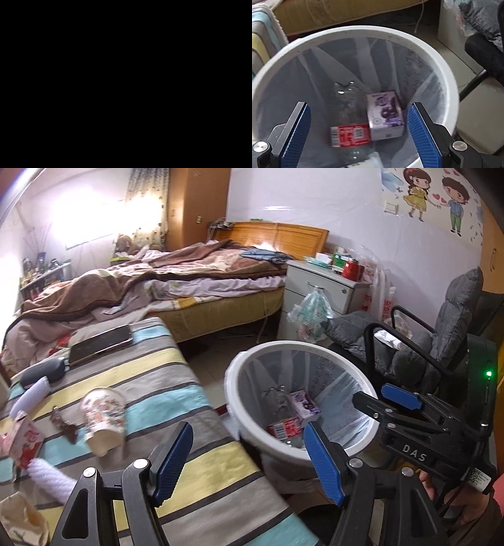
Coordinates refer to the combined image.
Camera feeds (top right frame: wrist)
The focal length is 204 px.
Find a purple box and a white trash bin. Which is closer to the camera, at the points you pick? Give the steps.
Purple box: at (383, 116), depth ≈ 28.9 cm
White trash bin: at (263, 75), depth ≈ 24.1 cm
Compare the depths: 24.1 < 28.9
Closer to the camera: white trash bin
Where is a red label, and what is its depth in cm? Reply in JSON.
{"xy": [348, 134], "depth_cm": 27.0}
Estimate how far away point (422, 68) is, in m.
0.26
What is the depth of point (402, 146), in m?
0.27
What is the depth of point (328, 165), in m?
0.26
